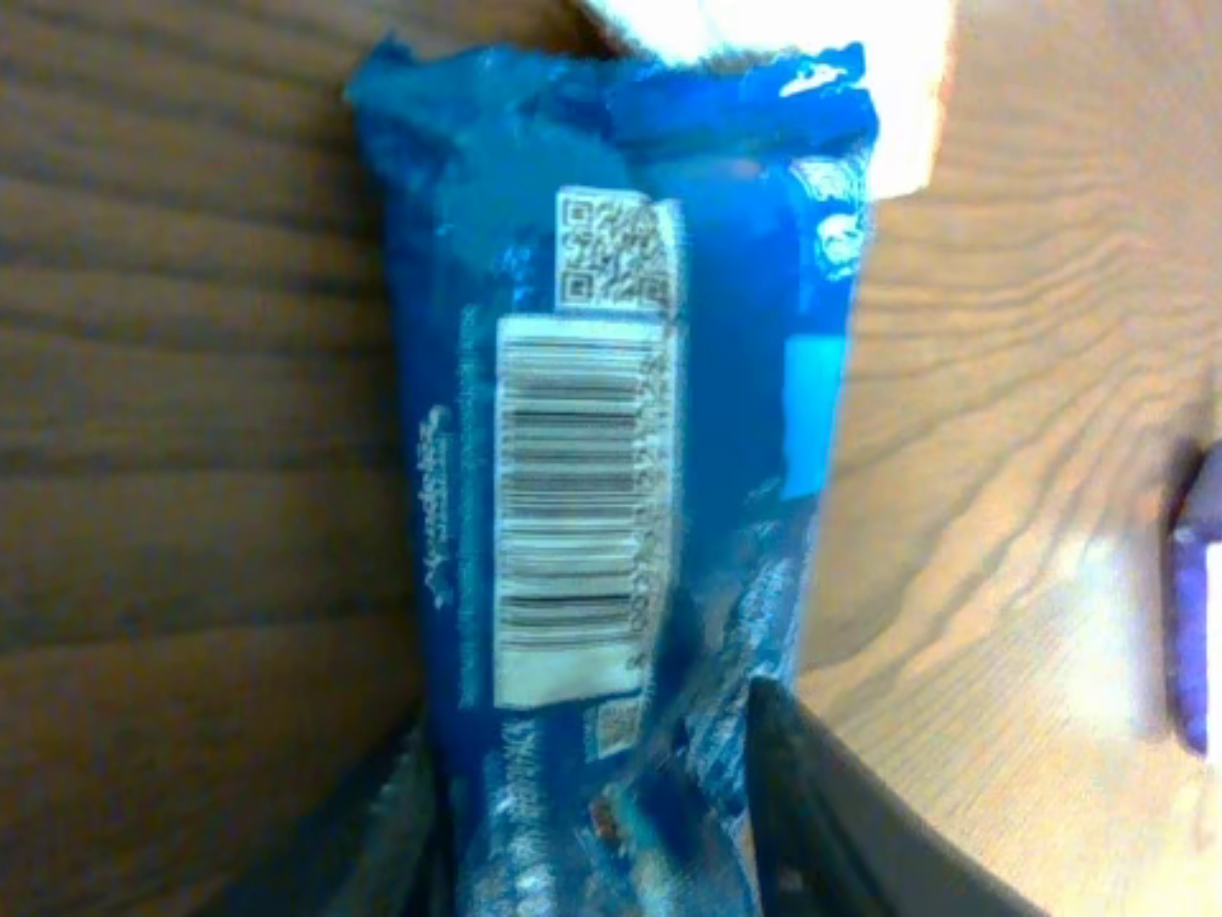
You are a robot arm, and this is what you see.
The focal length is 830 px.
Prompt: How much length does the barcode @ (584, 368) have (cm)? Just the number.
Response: 3.6

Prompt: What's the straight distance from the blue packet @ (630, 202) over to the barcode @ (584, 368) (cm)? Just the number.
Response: 1.6

